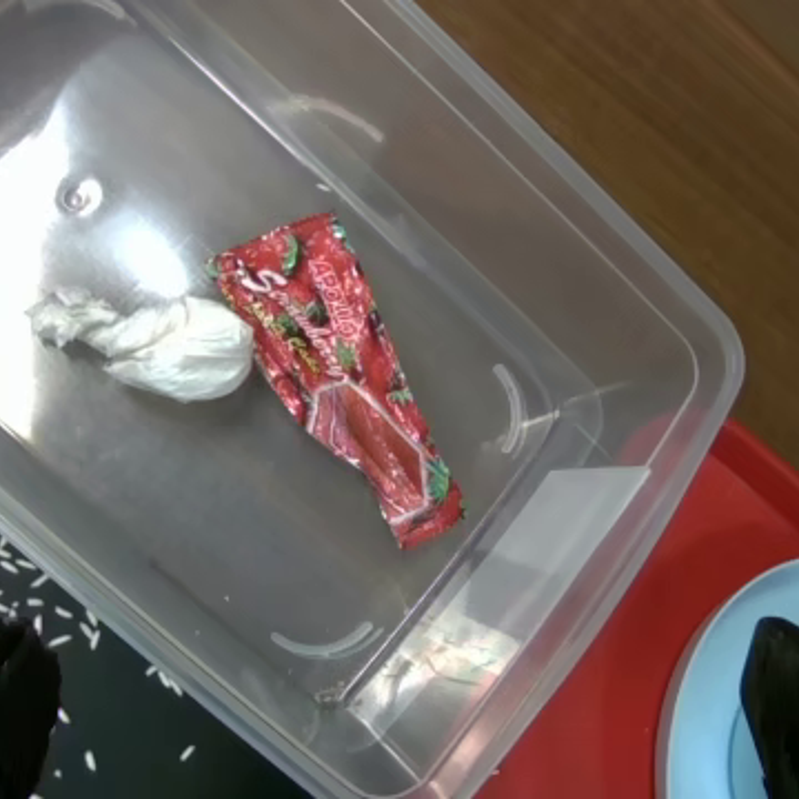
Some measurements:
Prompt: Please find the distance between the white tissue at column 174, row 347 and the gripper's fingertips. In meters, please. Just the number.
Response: 0.176

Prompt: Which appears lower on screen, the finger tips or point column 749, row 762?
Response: point column 749, row 762

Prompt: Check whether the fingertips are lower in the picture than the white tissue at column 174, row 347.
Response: yes

